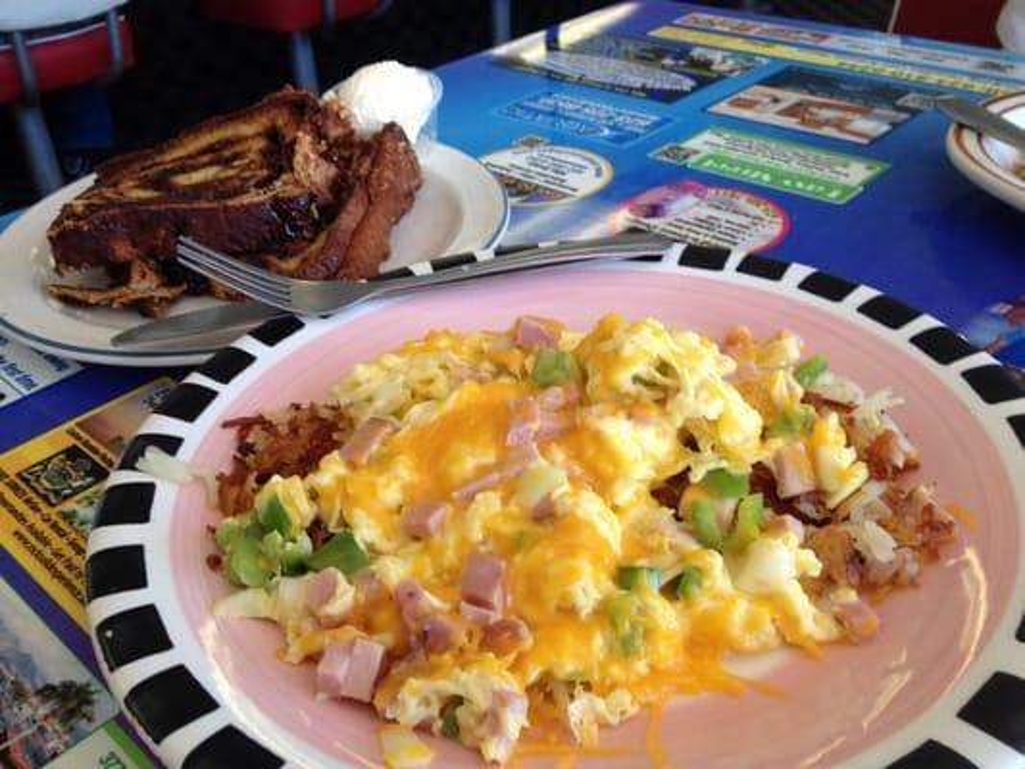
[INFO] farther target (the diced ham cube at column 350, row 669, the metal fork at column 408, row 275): the metal fork
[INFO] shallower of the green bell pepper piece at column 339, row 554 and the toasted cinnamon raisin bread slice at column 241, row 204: the green bell pepper piece
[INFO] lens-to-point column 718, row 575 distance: 43.5 cm
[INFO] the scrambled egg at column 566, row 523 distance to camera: 43.3 cm
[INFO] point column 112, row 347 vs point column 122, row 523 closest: point column 122, row 523
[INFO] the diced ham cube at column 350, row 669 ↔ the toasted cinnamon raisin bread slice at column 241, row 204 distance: 25.5 cm
